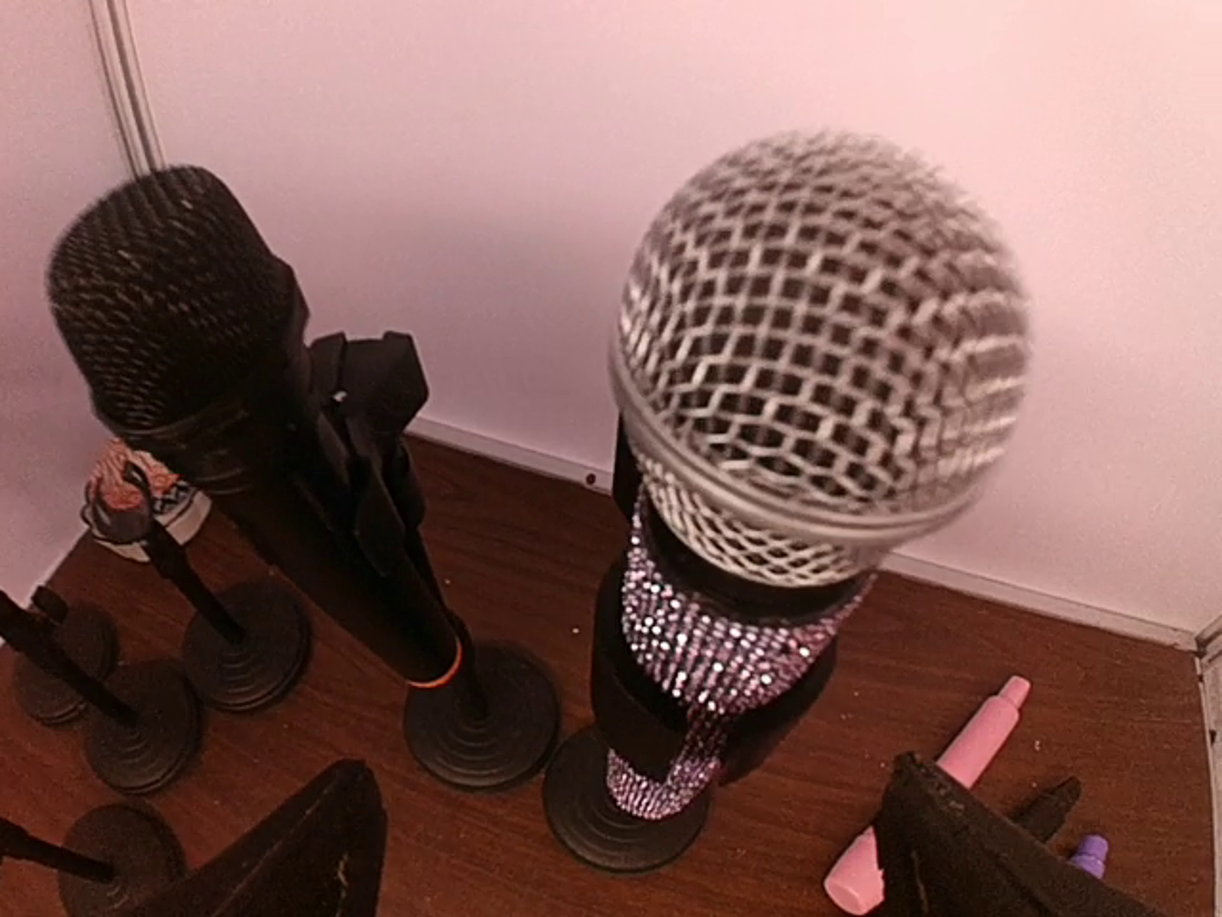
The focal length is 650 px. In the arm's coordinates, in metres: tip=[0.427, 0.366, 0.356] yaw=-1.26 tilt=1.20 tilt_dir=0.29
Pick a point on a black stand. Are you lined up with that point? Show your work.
Black stand: pixel (619, 841)
Where the gripper would land, going straight down: below the image
Error right in the image ≈ 0.010 m
Error up in the image ≈ 0.056 m
Image right, in the arm's axes = (cos(yaw), sin(yaw)) = (cos(-1.26), sin(-1.26)) = (0.306, -0.952)
Image up, in the arm's axes = (-sin(yaw), cos(yaw)) = (0.952, 0.306)
Move = error right * image right + error up * image up = 0.010 * (0.306, -0.952) + 0.056 * (0.952, 0.306) = (0.056, 0.008) m
Target = tip + move = (0.427, 0.366) + (0.056, 0.008) = (0.483, 0.374) m
Distance to move = sqrt(0.056^2 + 0.008^2) = 0.057 m
Lined up (within 0.02 m)? 0.057 >= 0.02, so no
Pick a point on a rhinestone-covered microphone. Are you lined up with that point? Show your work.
Rhinestone-covered microphone: pixel (812, 365)
Where the gripper would land, going straight down: below the image
Error right in the image ≈ 0.013 m
Error up in the image ≈ 0.019 m
Image right, in the arm's axes = (cos(yaw), sin(yaw)) = (cos(-1.26), sin(-1.26)) = (0.306, -0.952)
Image up, in the arm's axes = (-sin(yaw), cos(yaw)) = (0.952, 0.306)
Move = error right * image right + error up * image up = 0.013 * (0.306, -0.952) + 0.019 * (0.952, 0.306) = (0.022, -0.007) m
Target = tip + move = (0.427, 0.366) + (0.022, -0.007) = (0.449, 0.359) m
Distance to move = sqrt(0.022^2 + (-0.007)^2) = 0.023 m
Lined up (within 0.02 m)? 0.023 >= 0.02, so no
